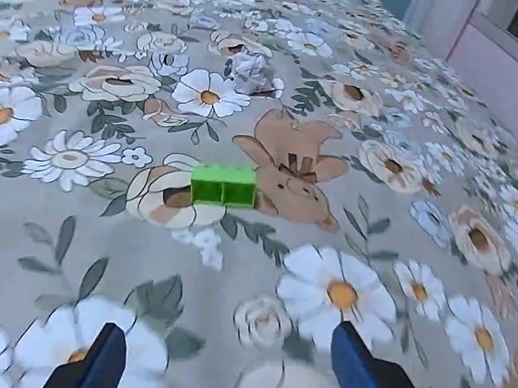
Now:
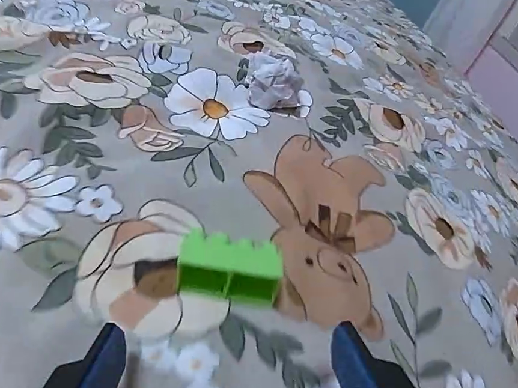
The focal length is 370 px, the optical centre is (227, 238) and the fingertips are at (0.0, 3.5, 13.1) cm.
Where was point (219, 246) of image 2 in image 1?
[215, 170]
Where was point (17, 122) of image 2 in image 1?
[70, 114]
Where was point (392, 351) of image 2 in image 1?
[345, 240]
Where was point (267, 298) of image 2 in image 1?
[249, 203]
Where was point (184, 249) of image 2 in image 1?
[193, 174]
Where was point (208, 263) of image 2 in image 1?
[207, 178]
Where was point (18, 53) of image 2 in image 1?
[58, 68]
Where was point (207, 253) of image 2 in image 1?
[207, 174]
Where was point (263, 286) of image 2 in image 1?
[246, 195]
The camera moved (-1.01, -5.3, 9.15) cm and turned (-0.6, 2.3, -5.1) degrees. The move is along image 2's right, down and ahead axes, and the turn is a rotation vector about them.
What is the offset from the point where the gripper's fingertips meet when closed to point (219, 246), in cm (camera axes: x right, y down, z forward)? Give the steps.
In image 1: (215, 170)
Lens distortion: small
Without the rotation = (215, 170) rotated by (0.6, -2.3, 5.1) degrees = (206, 164)
Disparity in y = 164 - 246 = -82 px
Pixels from centre = 164 - 238 = -74 px
Depth = (focal length * move down - pixels from centre * move ahead) / disparity = (370 * (-5.3) - (-74) * 9.15) / (-82) = (-1961 - (-677.1)) / (-82) = -1283.9 / (-82) = 15.7 cm
Right of the camera = (x - centre x) * depth / focal length = (219 - 227) * 15.7 / 370 = -0.3 cm
Down from the camera = (y - centre y) * depth / focal length = (246 - 238) * 15.7 / 370 = 0.3 cm
From the fingertips = (right, down, depth) - fingertips = (-0.3, 0.3, 15.7) - (0.0, 3.5, 13.1) = (-0.3, -3.2, 2.6) cm
Would the fingertips close on that exact spot? no
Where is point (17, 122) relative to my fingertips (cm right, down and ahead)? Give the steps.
In image 1: (70, 114)
Lens distortion: too large to triangulate
Estimated depth ≈ 19.1 cm
Right of the camera ≈ -12.8 cm
Down from the camera ≈ -7.1 cm
From the fingertips = (right, down, depth) - fingertips = (-12.8, -7.1, 19.1) - (0.0, 3.5, 13.1) = (-12.8, -10.6, 6.0) cm
Would the fingertips close on that exact spot? no
